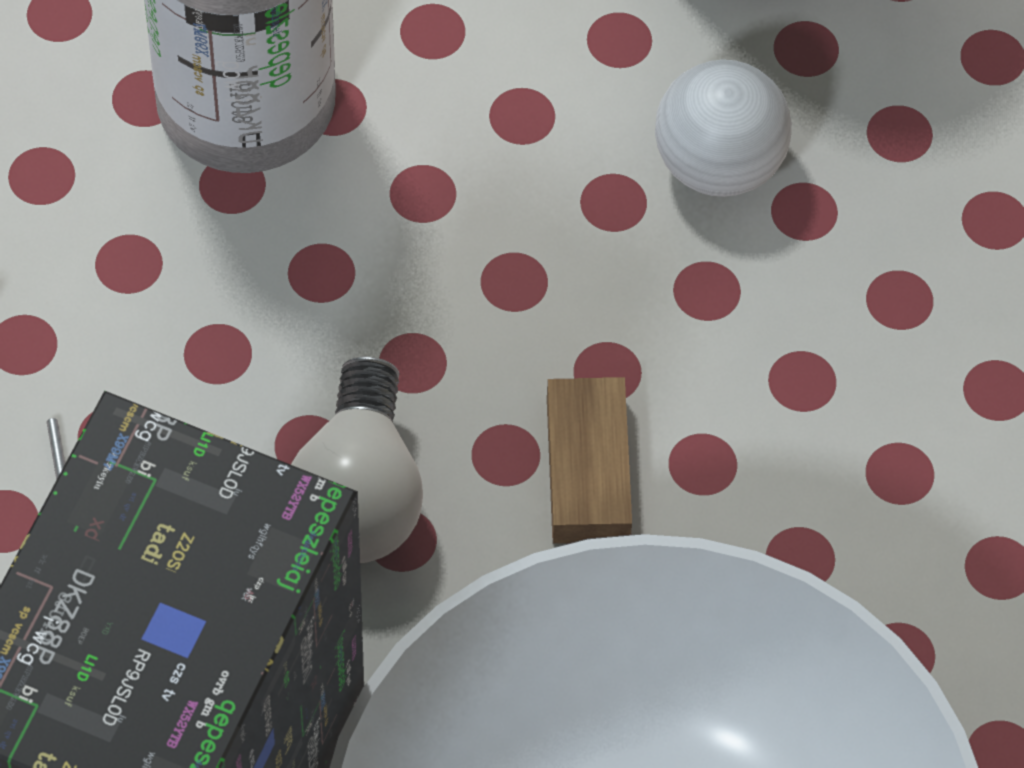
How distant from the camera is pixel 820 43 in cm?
122.7

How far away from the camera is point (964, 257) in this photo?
1194 millimetres

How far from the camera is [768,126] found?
1174 millimetres

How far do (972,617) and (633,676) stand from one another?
102mm

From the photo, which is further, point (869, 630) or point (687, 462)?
point (687, 462)

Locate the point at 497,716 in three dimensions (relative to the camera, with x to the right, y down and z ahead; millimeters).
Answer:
(-4, 90, 1103)

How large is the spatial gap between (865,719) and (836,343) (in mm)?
135

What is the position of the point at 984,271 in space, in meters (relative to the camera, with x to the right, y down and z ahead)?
(0.138, -0.033, 1.192)

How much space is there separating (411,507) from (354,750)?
8.8cm

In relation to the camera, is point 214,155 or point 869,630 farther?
point 214,155

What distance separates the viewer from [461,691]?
1094 mm

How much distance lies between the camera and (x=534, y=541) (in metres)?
1.150

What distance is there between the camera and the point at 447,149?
1.207 meters

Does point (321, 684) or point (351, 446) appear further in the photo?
point (351, 446)

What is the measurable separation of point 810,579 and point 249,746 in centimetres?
19.1

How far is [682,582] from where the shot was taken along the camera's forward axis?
109.6 centimetres

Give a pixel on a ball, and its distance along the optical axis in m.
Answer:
[723,128], 1.169 m

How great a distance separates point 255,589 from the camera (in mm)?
956
